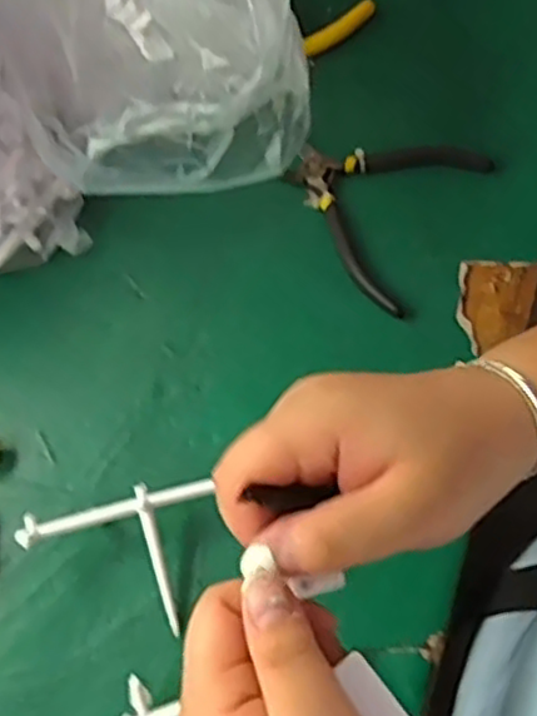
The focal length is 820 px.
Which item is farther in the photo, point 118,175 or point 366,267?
point 366,267

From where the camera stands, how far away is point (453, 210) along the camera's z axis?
18.41 inches

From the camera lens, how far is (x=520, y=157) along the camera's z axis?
0.471 m

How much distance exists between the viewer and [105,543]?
42.8 cm

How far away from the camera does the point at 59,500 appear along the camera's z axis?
43.5 cm

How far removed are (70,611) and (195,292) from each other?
0.180 metres

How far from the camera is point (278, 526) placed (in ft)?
0.901

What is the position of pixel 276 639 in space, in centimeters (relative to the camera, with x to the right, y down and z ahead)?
(0.3, 8.9, 26.1)

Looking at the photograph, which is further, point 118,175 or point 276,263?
point 276,263

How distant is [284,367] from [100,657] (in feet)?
0.565

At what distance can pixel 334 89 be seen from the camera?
1.655ft

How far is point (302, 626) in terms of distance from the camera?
0.871 feet

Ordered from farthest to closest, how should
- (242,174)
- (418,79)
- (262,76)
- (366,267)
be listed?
(418,79) → (366,267) → (242,174) → (262,76)

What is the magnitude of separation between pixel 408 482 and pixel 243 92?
197 millimetres

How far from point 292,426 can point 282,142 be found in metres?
0.170

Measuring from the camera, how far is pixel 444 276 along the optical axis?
1.504ft

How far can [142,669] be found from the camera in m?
0.402

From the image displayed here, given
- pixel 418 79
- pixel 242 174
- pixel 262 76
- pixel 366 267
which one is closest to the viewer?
pixel 262 76

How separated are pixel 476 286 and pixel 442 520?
0.686 feet

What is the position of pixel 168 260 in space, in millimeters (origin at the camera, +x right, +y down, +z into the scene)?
(-56, -56, 472)

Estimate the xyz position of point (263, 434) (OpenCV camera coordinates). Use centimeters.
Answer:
(-0.1, 2.7, 28.7)

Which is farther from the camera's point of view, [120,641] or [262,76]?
[120,641]
